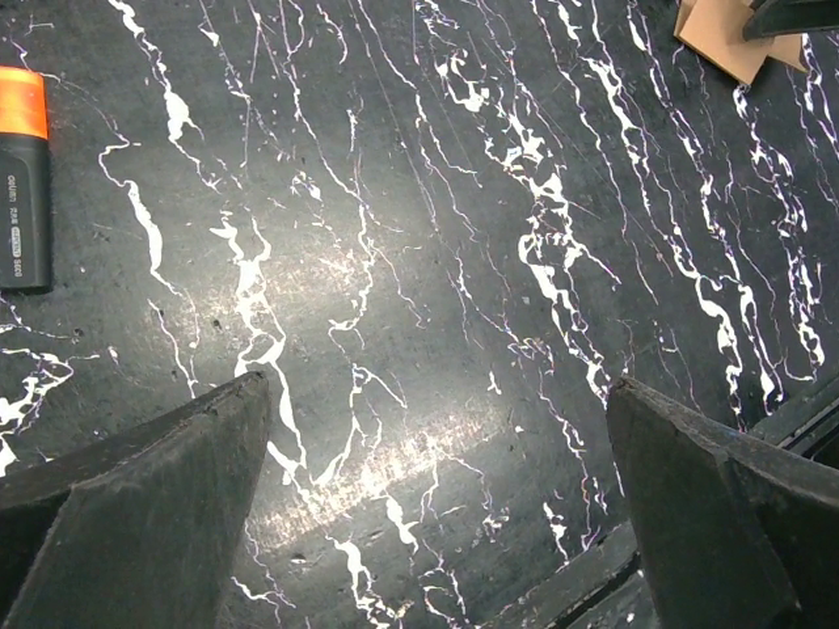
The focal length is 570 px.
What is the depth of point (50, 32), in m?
0.289
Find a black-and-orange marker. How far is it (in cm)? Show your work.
Location: (13, 153)
Endpoints: (9, 68), (16, 290)
Size in the image = √((16 − 9)² + (290 − 68)²) = 222 px
Actual size ≈ 10.6 cm
Depth = focal length × actual size ÷ size in the image = 570 × 10.6 ÷ 222 = 27.2 cm
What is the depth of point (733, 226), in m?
0.492
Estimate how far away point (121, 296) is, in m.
0.287
